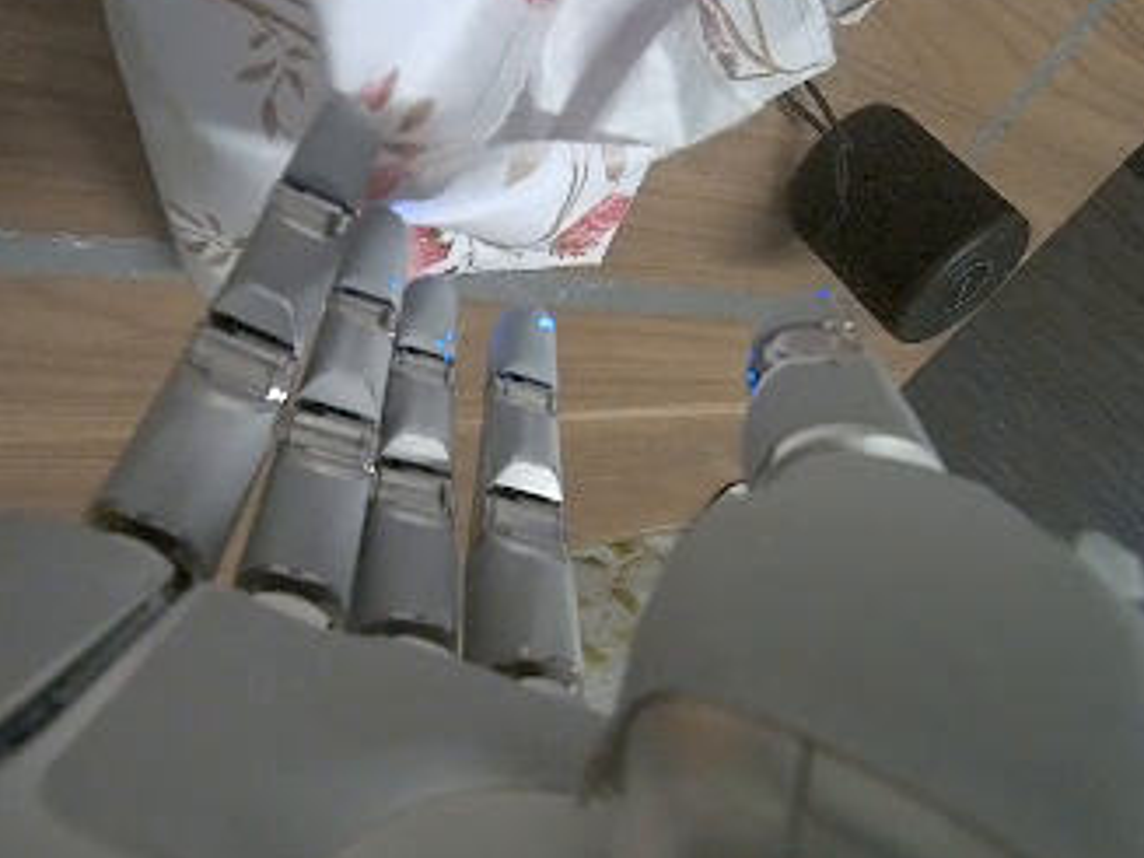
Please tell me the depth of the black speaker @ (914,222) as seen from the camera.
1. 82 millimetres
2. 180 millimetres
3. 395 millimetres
3.
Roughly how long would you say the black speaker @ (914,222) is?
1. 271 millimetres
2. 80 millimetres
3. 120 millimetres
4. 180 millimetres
3.
